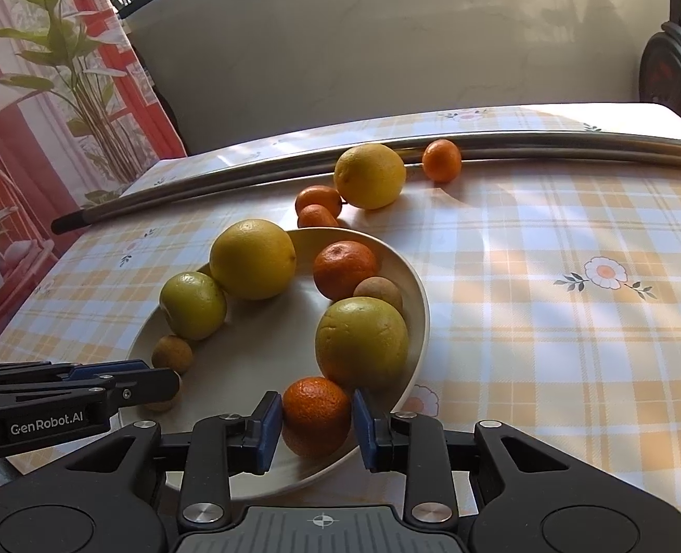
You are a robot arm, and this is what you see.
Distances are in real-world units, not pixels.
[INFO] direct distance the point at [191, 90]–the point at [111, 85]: 805 millimeters
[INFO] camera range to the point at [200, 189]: 470 millimeters
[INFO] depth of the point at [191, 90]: 1591 millimeters
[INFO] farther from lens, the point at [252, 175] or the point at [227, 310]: the point at [252, 175]
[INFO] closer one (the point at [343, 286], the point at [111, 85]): the point at [343, 286]
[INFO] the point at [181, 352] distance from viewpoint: 253 millimeters
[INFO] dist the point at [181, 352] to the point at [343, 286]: 121 millimeters
